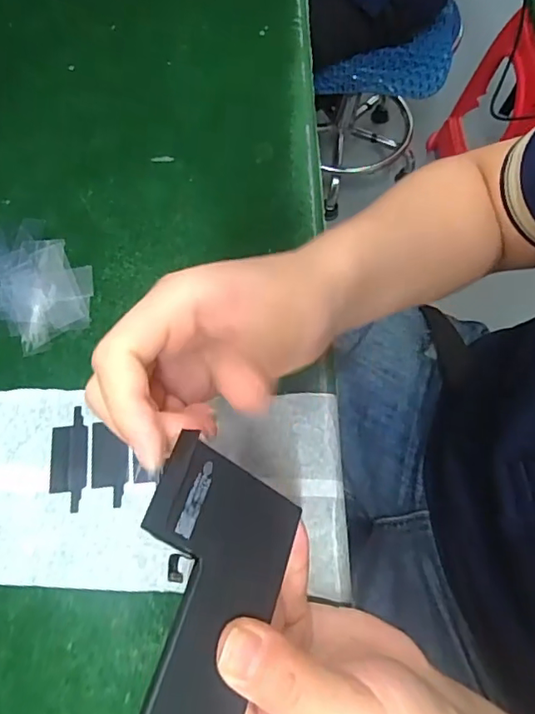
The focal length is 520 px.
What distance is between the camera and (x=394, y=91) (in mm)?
844

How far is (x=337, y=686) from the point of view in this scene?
7.35 inches

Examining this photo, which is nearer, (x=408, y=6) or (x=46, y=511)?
(x=46, y=511)

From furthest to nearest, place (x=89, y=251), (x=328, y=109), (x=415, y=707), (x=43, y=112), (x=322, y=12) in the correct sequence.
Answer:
(x=328, y=109) → (x=322, y=12) → (x=43, y=112) → (x=89, y=251) → (x=415, y=707)

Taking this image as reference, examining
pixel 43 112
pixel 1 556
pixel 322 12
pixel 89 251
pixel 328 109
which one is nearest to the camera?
pixel 1 556

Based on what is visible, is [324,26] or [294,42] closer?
[294,42]

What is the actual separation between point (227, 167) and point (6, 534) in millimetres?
247

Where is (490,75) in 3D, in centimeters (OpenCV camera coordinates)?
(48.5, -61.7, 108.1)

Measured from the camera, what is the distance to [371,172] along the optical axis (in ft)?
3.58

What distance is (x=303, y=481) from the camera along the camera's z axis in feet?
0.90

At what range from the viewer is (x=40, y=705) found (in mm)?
241

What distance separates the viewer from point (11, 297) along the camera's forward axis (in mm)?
298

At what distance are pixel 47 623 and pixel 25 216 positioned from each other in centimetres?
22.5

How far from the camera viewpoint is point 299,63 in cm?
37.0

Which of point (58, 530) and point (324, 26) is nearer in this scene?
point (58, 530)

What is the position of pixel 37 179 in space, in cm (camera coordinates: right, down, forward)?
(-15.8, -12.2, 32.9)

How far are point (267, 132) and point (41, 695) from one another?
0.33 metres

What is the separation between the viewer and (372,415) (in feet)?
1.73

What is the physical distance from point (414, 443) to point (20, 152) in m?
0.41

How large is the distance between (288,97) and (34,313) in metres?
0.23

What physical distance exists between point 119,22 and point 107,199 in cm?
18.0

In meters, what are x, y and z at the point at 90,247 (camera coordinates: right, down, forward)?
(-0.112, -0.070, 0.312)

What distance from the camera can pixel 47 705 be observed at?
24.2 centimetres
